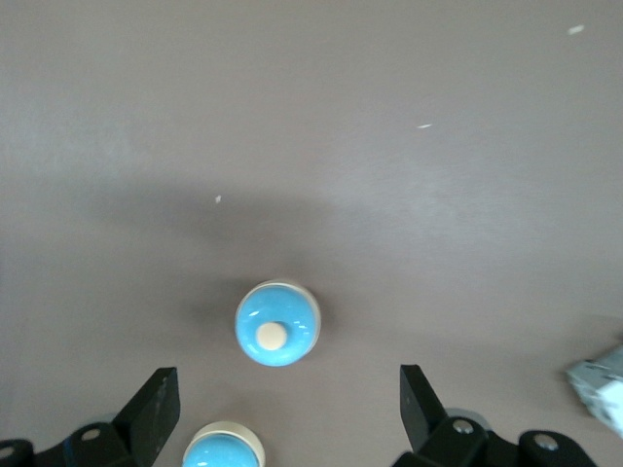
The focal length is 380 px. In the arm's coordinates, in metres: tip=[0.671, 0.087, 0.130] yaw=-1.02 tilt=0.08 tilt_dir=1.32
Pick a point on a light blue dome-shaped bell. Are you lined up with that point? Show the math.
Light blue dome-shaped bell: pixel (277, 316)
Going straight down, the gripper lands at: (305, 313)
Gap right in the picture ≈ -0.018 m
Gap up in the picture ≈ -0.001 m
Picture right, in the arm's axes = (cos(yaw), sin(yaw)) = (cos(-1.02), sin(-1.02)) = (0.523, -0.852)
Picture up, in the arm's axes = (-sin(yaw), cos(yaw)) = (0.852, 0.523)
Move = gap right · picture right + gap up · picture up = -0.018 · (0.523, -0.852) + (-0.001) · (0.852, 0.523) = (-0.010, 0.015) m
New position = tip + move = (0.671, 0.087) + (-0.010, 0.015) = (0.661, 0.102) m
Length of the move = √((-0.010)² + 0.015²) = 0.018 m
Lined up (within 0.02 m)? 0.018 < 0.02, so yes
